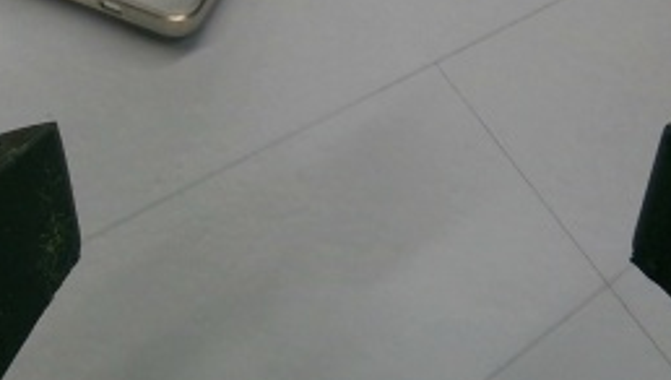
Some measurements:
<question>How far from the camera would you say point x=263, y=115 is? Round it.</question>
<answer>about 0.18 m</answer>
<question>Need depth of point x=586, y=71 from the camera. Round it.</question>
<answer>about 0.21 m</answer>
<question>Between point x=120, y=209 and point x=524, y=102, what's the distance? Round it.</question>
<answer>about 0.14 m</answer>
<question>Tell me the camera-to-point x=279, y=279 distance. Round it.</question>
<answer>about 0.16 m</answer>
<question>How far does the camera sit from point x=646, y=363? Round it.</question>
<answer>about 0.17 m</answer>
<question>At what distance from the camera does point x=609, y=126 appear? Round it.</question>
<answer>about 0.20 m</answer>
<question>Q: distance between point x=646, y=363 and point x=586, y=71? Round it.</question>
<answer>about 0.10 m</answer>
